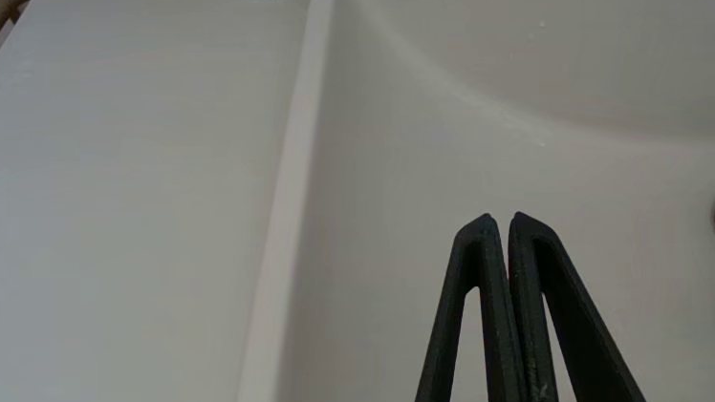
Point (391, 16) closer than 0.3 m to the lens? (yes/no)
no
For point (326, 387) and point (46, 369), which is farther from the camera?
point (46, 369)
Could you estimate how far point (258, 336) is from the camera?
0.250 m
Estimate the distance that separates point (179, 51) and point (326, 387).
0.311 m
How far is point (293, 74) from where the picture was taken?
0.461 m
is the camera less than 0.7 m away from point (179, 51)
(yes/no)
yes
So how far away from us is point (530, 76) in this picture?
0.452 m
